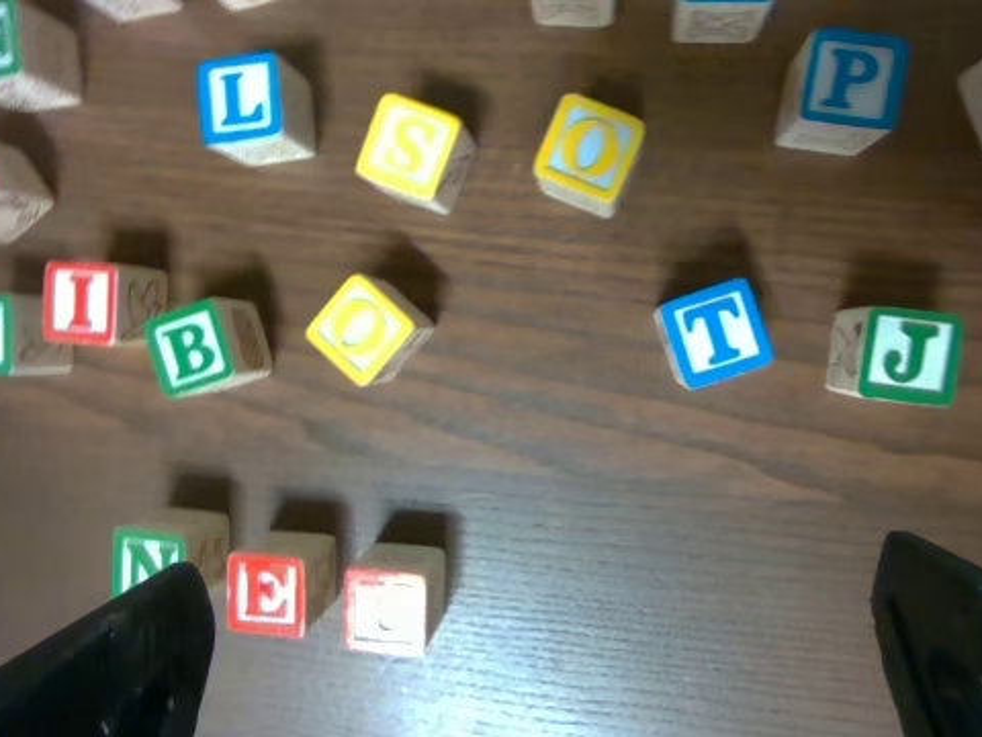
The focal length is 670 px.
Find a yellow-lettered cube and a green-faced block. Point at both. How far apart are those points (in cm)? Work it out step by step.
Yellow-lettered cube: pixel (598, 134), depth ≈ 22.1 cm
Green-faced block: pixel (893, 357), depth ≈ 21.3 cm
Difference in the image plane ≈ 12.0 cm
Depth difference = 22.1 - 21.3 = 0.8 cm
Total distance = √(difference in the image plane² + depth difference²) = √(12.0² + 0.8²) = 12.0 cm
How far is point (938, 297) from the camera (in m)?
0.239
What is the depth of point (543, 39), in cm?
25.2
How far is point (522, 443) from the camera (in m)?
0.259
